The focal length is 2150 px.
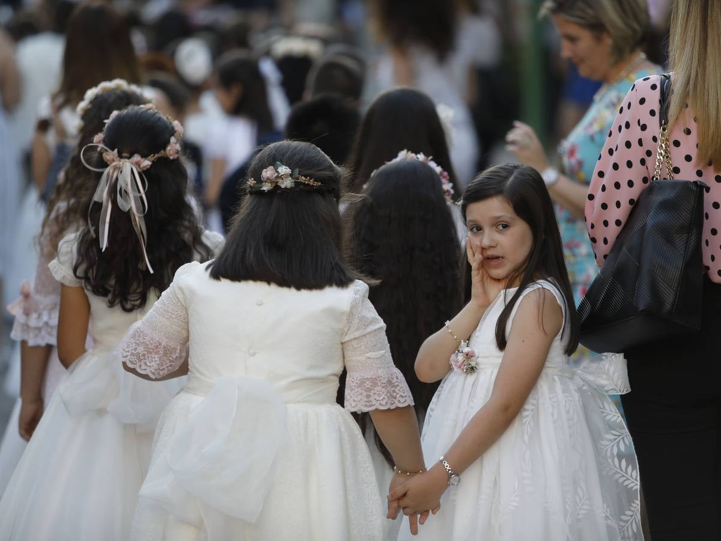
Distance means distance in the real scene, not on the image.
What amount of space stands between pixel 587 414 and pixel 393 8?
11976mm

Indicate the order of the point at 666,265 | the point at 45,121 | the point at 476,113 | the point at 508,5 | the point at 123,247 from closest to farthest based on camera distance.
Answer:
the point at 666,265, the point at 123,247, the point at 45,121, the point at 476,113, the point at 508,5

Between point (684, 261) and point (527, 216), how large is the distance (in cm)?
85

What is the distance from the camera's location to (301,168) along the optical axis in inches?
249

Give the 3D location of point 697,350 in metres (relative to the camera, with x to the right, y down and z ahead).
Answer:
(0.95, 0.22, 6.02)

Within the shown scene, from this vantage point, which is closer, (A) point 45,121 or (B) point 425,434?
(B) point 425,434

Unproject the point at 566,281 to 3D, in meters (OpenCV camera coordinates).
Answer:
(0.63, 0.03, 6.60)

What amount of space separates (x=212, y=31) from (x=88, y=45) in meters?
11.9

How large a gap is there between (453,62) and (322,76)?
248 inches

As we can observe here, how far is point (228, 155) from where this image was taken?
16.0m

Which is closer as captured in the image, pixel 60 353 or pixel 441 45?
pixel 60 353

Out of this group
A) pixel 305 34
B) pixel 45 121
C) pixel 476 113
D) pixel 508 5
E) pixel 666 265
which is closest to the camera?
pixel 666 265

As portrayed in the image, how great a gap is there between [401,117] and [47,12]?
39.3 ft

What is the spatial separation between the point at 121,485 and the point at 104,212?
92cm

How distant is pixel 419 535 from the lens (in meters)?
6.47

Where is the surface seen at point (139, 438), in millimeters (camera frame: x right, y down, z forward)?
(-758, 576, 7379)

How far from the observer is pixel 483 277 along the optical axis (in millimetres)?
6586

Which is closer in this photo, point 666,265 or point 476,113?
point 666,265

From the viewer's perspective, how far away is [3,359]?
1574cm

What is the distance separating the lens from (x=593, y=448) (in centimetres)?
639

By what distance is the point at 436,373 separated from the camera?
6.62 meters

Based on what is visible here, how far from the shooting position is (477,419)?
243 inches

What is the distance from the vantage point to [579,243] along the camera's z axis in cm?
969
